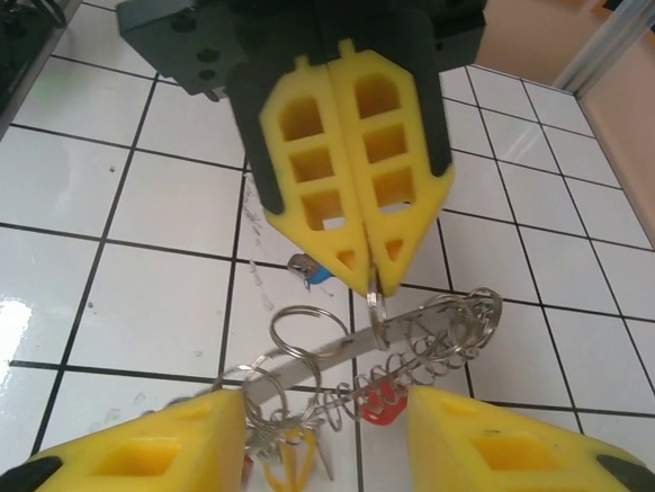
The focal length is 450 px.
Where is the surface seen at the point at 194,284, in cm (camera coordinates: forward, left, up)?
(33.7, 10.2, -2.9)

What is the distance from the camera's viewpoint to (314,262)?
1.245 feet

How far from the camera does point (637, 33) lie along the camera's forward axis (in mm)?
667

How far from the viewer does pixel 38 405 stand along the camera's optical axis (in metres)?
0.262

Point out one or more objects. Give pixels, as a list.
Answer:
- keys (379, 406)

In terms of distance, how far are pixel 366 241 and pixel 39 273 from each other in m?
0.283

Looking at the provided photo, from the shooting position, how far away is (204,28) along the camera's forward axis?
4.65 inches

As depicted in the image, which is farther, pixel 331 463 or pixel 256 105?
pixel 331 463

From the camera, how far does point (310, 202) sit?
4.81 inches

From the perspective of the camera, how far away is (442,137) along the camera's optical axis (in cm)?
11.3

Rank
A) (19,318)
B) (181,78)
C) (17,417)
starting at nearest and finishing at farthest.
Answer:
(181,78) → (17,417) → (19,318)

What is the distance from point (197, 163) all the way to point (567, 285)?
391mm

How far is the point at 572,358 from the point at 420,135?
0.385 metres

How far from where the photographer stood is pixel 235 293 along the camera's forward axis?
1.129 feet

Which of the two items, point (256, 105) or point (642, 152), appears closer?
point (256, 105)

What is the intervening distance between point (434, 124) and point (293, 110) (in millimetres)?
36

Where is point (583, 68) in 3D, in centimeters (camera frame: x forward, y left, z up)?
(72.9, -41.7, 29.0)

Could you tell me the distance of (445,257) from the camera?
0.434m
